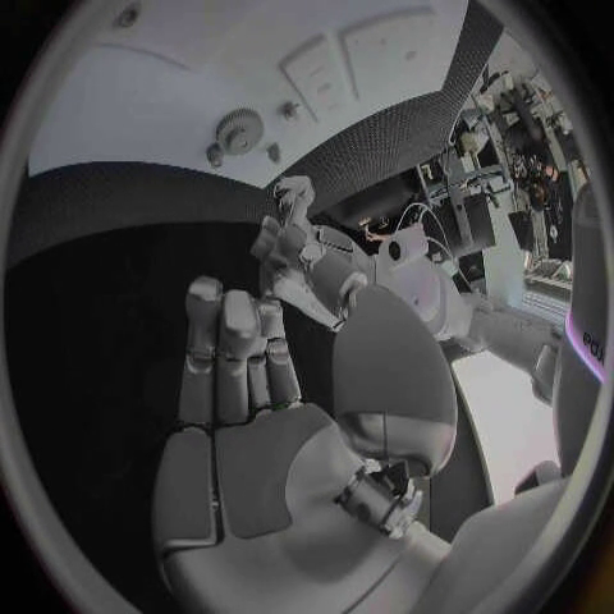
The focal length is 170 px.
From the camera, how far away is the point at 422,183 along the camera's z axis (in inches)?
34.16

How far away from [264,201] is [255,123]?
253mm

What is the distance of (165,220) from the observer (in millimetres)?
252

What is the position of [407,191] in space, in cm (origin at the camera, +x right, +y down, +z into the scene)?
(80.5, -71.2, 106.4)

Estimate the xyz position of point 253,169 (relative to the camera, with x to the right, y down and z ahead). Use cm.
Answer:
(-8.6, -19.6, 26.2)

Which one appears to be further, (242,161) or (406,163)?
(406,163)

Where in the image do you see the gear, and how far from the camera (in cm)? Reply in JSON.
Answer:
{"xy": [238, 128], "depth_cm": 15.3}

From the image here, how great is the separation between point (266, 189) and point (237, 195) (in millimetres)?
73

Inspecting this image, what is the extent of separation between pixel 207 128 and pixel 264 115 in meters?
0.07

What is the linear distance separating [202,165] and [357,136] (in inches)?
11.18

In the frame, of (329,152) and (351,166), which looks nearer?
(329,152)

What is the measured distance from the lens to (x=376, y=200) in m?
1.25

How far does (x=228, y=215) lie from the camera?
1.264 feet

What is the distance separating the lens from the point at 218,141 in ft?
0.52

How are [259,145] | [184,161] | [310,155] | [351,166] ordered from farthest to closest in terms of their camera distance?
[351,166]
[310,155]
[259,145]
[184,161]

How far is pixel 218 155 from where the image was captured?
0.17 meters

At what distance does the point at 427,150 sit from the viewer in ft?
1.18

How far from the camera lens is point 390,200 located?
1182mm
